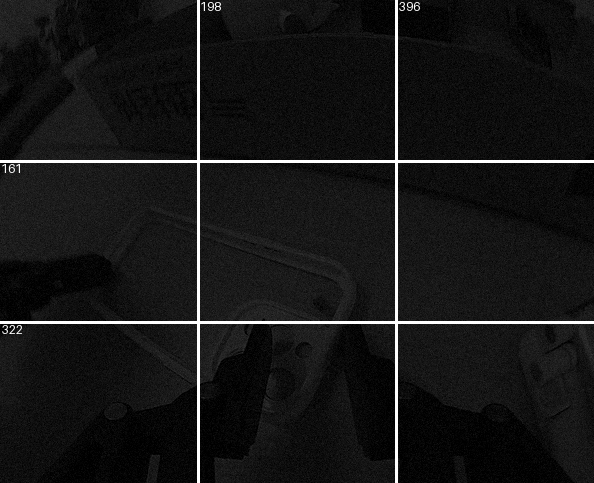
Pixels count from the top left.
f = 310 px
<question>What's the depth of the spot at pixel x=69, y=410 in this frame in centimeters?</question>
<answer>About 12.7 cm.</answer>
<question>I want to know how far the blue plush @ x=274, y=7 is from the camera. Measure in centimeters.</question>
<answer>About 23.7 cm.</answer>
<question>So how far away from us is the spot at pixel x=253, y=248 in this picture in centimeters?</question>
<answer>About 16.2 cm.</answer>
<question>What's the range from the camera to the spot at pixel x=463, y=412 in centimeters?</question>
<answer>About 6.6 cm.</answer>
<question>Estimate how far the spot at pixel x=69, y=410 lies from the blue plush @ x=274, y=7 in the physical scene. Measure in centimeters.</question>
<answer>About 35.9 cm.</answer>
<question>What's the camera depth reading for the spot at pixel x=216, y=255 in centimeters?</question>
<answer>About 16.5 cm.</answer>
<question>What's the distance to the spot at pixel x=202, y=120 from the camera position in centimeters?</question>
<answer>About 18.2 cm.</answer>
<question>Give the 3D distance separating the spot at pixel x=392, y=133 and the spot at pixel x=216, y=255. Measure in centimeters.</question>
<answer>About 10.9 cm.</answer>
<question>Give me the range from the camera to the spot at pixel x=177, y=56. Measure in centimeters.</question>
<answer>About 14.1 cm.</answer>
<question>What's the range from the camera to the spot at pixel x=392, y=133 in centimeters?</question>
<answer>About 13.5 cm.</answer>
